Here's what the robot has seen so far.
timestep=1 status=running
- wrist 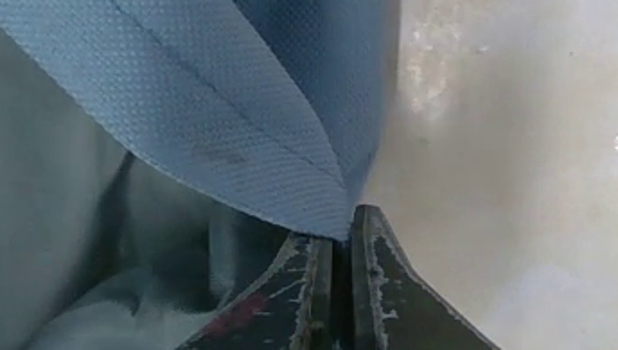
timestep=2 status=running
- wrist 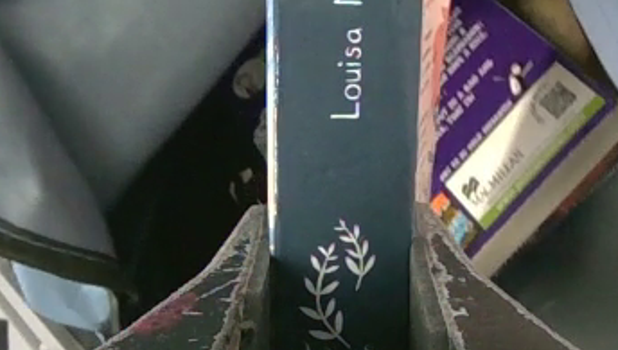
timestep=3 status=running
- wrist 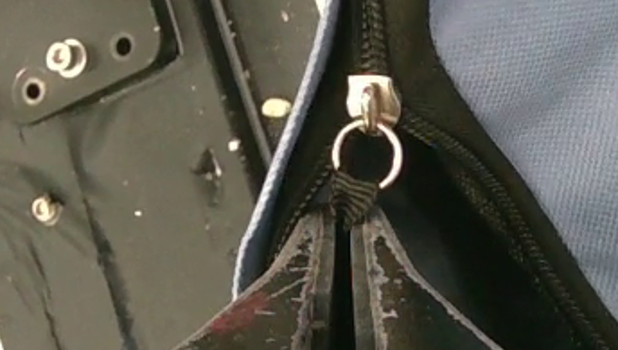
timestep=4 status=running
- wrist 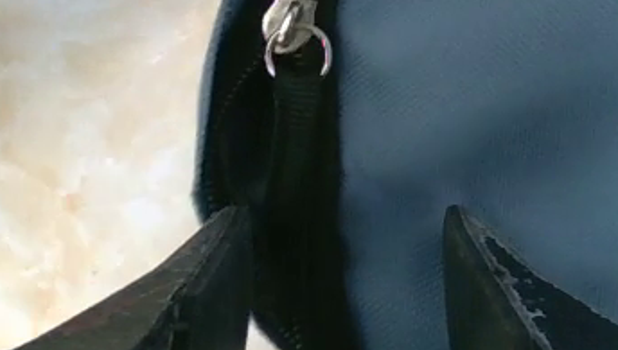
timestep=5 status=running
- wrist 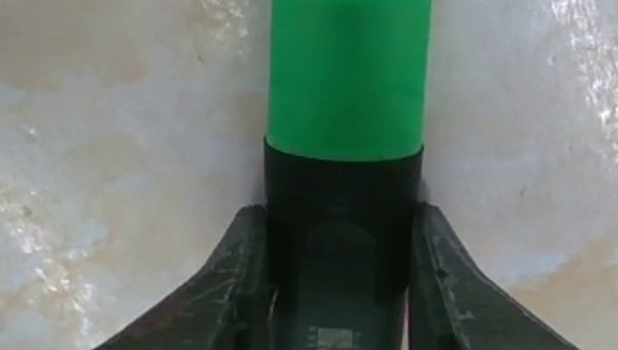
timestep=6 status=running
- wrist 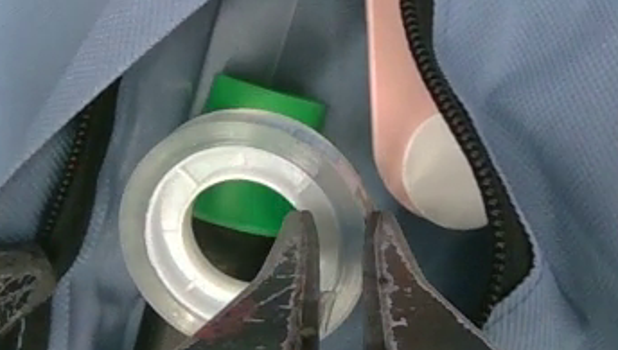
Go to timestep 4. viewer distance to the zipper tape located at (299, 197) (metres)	0.156
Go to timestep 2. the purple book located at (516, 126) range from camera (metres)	0.317
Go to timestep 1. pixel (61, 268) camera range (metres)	0.189
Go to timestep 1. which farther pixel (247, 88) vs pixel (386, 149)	pixel (386, 149)
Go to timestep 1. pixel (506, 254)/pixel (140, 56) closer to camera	pixel (140, 56)
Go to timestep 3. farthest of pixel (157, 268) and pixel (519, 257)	pixel (157, 268)
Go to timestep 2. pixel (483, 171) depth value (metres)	0.322
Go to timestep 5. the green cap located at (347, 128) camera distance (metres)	0.126
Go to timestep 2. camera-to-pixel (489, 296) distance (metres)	0.099
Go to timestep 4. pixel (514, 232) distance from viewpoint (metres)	0.149
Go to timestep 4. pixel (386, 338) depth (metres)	0.157
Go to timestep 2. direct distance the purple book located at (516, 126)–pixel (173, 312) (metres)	0.247
